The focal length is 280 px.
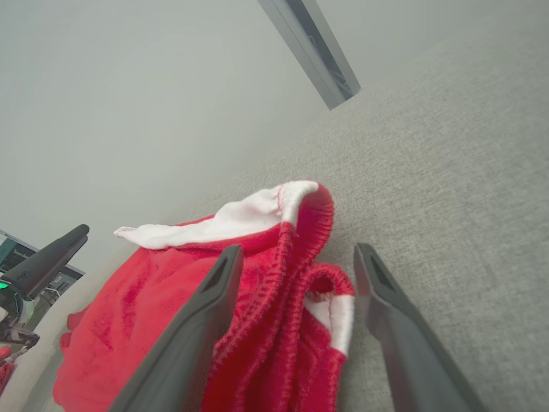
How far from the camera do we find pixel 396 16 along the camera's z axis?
1.467ft

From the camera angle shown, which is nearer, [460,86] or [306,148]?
[460,86]

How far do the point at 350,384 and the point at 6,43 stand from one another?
76.1 centimetres

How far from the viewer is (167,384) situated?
2.21 inches

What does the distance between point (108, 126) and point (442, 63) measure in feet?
2.10

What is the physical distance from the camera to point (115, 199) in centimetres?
75.4

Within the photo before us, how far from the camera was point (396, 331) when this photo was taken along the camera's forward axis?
0.07 meters

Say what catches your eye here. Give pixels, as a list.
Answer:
- garment (146, 297)

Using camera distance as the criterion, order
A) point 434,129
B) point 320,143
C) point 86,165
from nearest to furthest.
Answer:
point 434,129 → point 320,143 → point 86,165

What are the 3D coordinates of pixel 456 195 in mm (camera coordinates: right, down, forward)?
(72, -4, 107)

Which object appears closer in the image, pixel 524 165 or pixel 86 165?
pixel 524 165

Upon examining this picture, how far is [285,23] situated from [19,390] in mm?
619

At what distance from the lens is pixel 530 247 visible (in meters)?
0.08

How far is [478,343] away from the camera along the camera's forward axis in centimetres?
7.1

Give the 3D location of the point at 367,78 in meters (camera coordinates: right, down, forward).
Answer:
(0.169, -0.231, 0.516)

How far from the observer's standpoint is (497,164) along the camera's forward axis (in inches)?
4.11

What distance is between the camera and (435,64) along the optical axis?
0.20 m

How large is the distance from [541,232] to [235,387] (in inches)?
4.29
